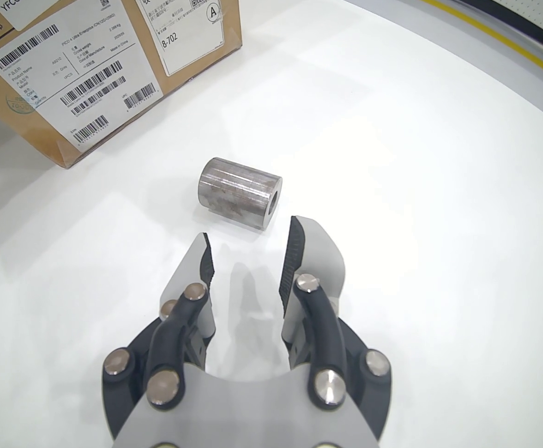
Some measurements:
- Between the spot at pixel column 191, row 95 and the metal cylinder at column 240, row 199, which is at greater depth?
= spot at pixel column 191, row 95
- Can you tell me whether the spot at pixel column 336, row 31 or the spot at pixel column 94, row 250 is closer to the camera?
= spot at pixel column 94, row 250
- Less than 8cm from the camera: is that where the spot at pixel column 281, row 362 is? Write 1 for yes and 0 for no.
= 0
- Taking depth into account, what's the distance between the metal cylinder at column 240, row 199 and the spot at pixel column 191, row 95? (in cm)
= 15.3
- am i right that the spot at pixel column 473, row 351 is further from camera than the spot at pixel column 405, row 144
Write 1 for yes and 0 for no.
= 0
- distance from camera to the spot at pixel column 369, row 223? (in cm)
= 16.9
